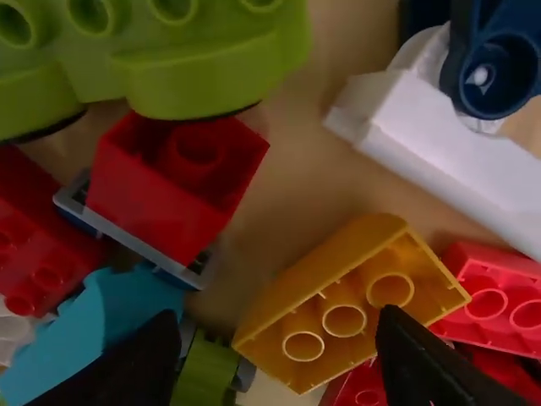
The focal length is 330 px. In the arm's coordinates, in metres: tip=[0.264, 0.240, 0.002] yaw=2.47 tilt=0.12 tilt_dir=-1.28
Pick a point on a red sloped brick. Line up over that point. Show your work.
Red sloped brick: pixel (172, 190)
Where the gripper would land: (281, 312)
Error right in the picture: about -0.023 m
Error up in the picture: about 0.043 m
Picture right, in the arm's axes = (cos(yaw), sin(yaw)) = (cos(2.47), sin(2.47)) = (-0.783, 0.622)
Picture up, in the arm's axes = (-sin(yaw), cos(yaw)) = (-0.622, -0.783)
Move = error right * picture right + error up * picture up = -0.023 * (-0.783, 0.622) + 0.043 * (-0.622, -0.783) = (-0.009, -0.048) m
New position = tip + move = (0.264, 0.240) + (-0.009, -0.048) = (0.255, 0.192) m
Length of the move = sqrt((-0.009)^2 + (-0.048)^2) = 0.049 m
Already lined up (within 0.02 m)? 0.049 >= 0.02, so no
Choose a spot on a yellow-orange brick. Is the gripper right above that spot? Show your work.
Yellow-orange brick: pixel (341, 304)
Where the gripper would land: (281, 312)
Error right in the picture: about 0.018 m
Error up in the picture: about 0.007 m
Picture right, in the arm's axes = (cos(yaw), sin(yaw)) = (cos(2.47), sin(2.47)) = (-0.783, 0.622)
Picture up, in the arm's axes = (-sin(yaw), cos(yaw)) = (-0.622, -0.783)
Move = error right * picture right + error up * picture up = 0.018 * (-0.783, 0.622) + 0.007 * (-0.622, -0.783) = (-0.018, 0.006) m
New position = tip + move = (0.264, 0.240) + (-0.018, 0.006) = (0.246, 0.246) m
Length of the move = sqrt((-0.018)^2 + 0.006^2) = 0.019 m
Lined up (within 0.02 m)? 0.019 < 0.02, so yes
